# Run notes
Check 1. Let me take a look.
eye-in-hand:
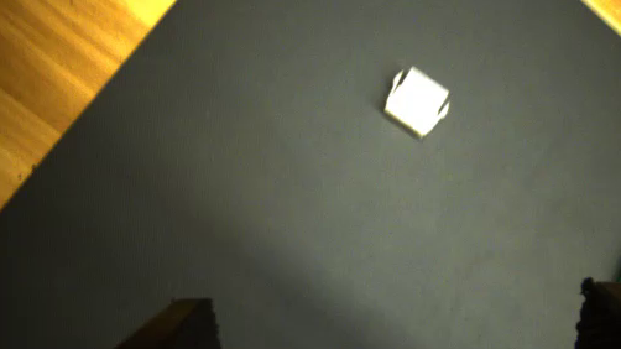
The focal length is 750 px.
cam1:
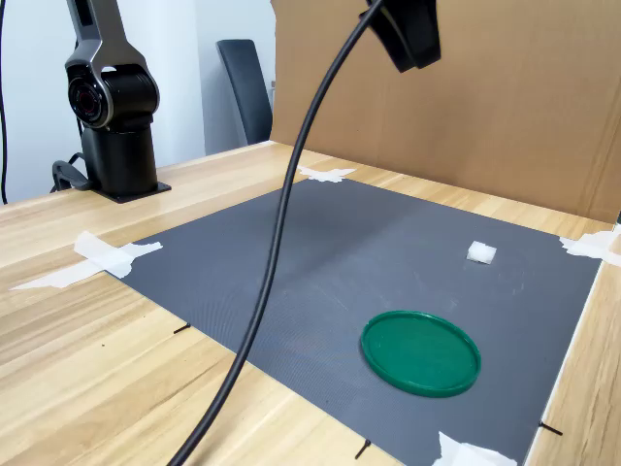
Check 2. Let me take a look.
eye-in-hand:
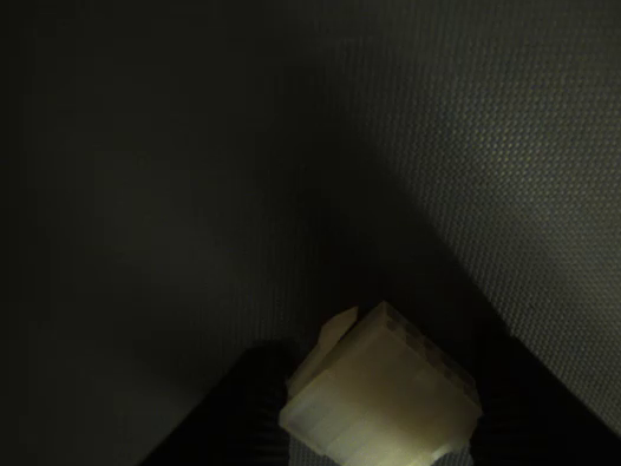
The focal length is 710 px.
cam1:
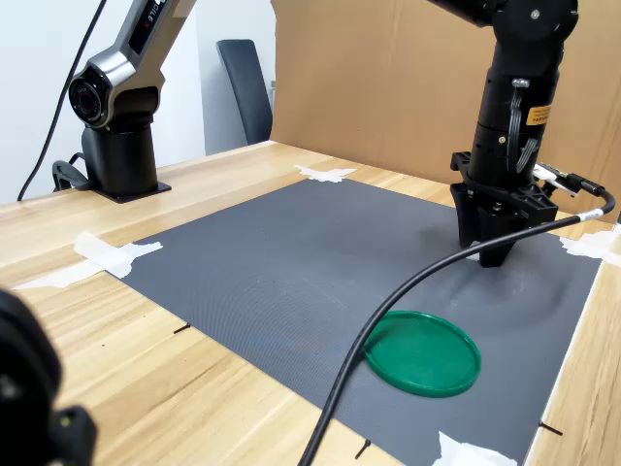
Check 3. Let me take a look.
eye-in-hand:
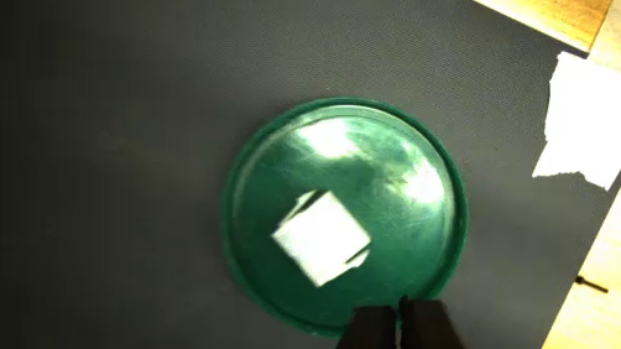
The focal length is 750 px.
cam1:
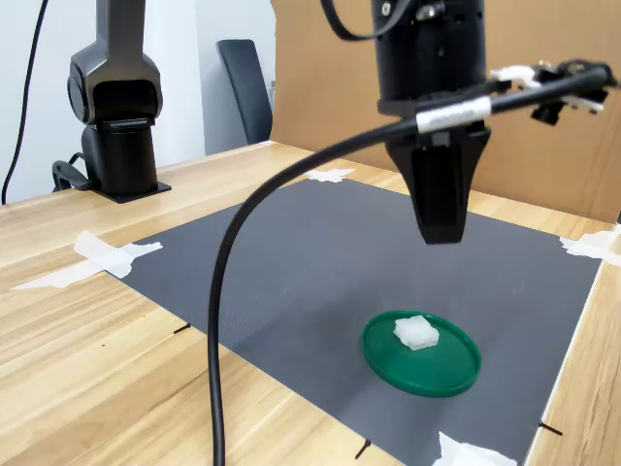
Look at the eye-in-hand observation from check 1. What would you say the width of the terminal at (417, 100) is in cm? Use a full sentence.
Edge to edge, the terminal at (417, 100) spans 2.6 centimeters.

